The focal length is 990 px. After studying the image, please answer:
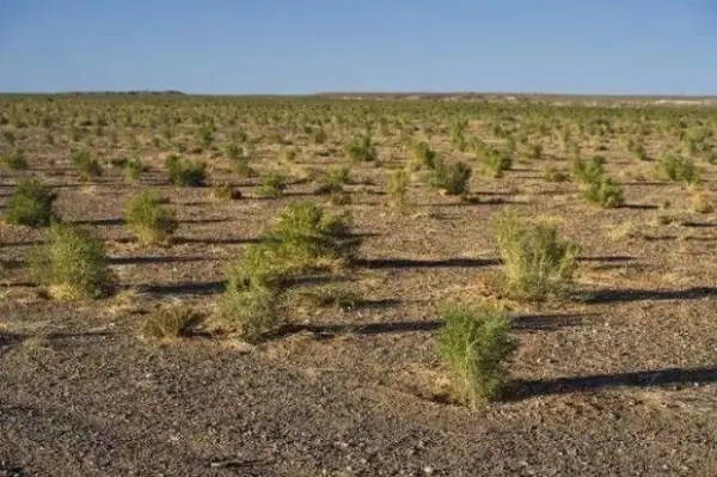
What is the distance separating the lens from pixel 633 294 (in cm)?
1444

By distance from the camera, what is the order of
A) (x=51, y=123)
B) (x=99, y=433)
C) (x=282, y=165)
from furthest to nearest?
(x=51, y=123)
(x=282, y=165)
(x=99, y=433)

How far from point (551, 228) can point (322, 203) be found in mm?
11327

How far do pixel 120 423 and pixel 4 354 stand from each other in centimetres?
300

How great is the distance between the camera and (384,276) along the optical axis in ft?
51.5

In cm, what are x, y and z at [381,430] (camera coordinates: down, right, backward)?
(170, 21, -874)

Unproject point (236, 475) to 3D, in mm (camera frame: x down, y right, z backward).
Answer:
(1826, -945, -7613)

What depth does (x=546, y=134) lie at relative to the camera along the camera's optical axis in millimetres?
58562

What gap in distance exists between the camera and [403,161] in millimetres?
38562

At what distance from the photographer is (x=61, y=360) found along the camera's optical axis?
11.0m

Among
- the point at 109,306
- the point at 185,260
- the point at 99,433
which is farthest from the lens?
the point at 185,260

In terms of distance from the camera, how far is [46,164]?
3609 centimetres

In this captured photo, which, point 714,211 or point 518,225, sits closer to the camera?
point 518,225

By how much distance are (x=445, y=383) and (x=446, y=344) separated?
488mm

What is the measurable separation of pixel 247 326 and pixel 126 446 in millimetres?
3831

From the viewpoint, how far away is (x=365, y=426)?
8875 millimetres

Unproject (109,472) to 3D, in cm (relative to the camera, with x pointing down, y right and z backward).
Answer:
(181, -192, -761)

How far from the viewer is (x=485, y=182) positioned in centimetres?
3089

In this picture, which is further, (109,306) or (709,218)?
(709,218)

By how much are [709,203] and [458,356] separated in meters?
16.8

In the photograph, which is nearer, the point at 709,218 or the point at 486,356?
the point at 486,356

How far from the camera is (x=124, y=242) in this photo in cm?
1909

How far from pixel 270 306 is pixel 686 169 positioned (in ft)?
70.5
